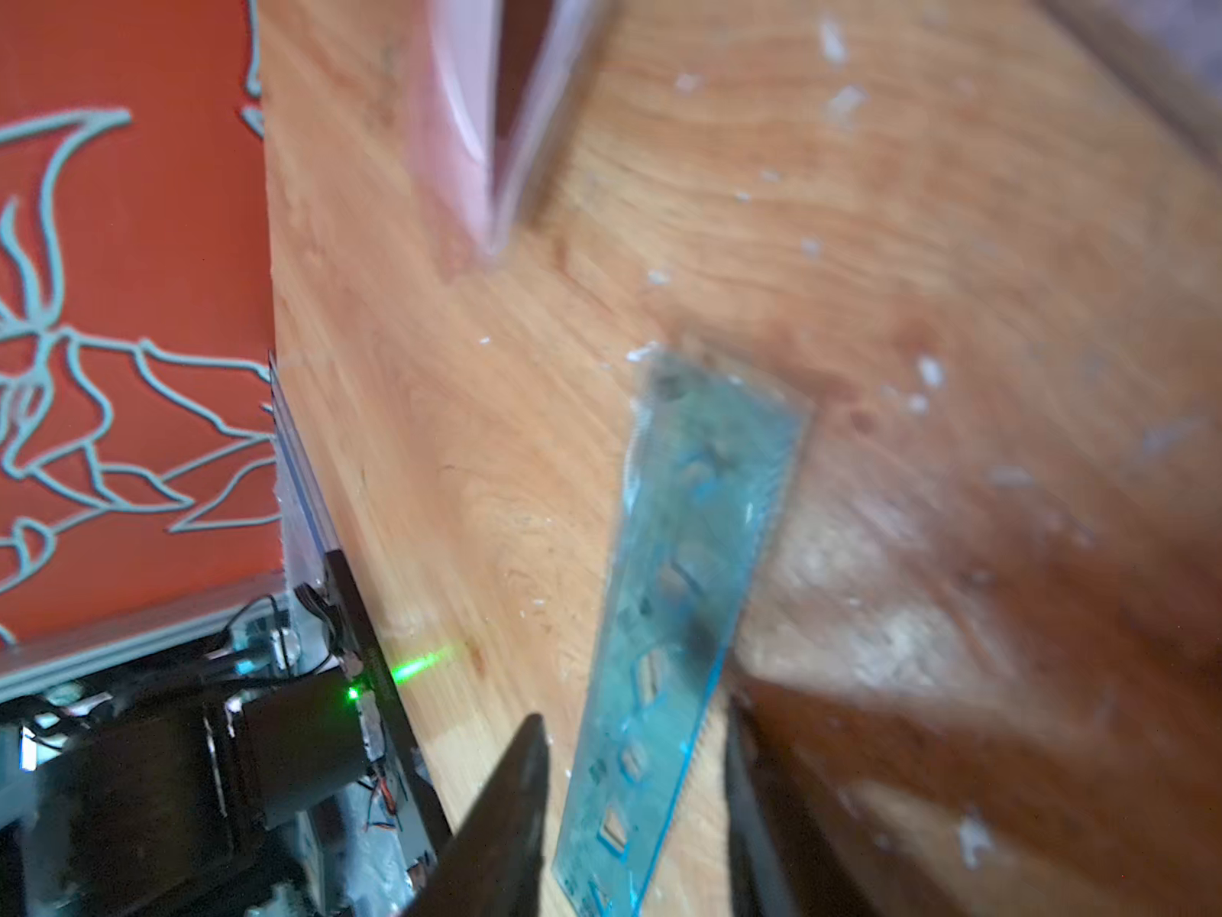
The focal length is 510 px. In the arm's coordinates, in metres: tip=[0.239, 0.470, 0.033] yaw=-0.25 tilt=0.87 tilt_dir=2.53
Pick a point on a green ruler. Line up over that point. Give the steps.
Green ruler: at (685, 602)
Where the gripper would land: (695, 704)
Error right in the image ≈ -0.003 m
Error up in the image ≈ 0.020 m
Image right, in the arm's axes = (cos(yaw), sin(yaw)) = (cos(-0.25), sin(-0.25)) = (0.969, -0.247)
Image up, in the arm's axes = (-sin(yaw), cos(yaw)) = (0.247, 0.969)
Move = error right * image right + error up * image up = -0.003 * (0.969, -0.247) + 0.020 * (0.247, 0.969) = (0.002, 0.020) m
New position = tip + move = (0.239, 0.470) + (0.002, 0.020) = (0.241, 0.490) m
Length of the move = sqrt(0.002^2 + 0.020^2) = 0.02010 m
Lined up before moving (within 0.02 m)? 0.02010 >= 0.02, so no
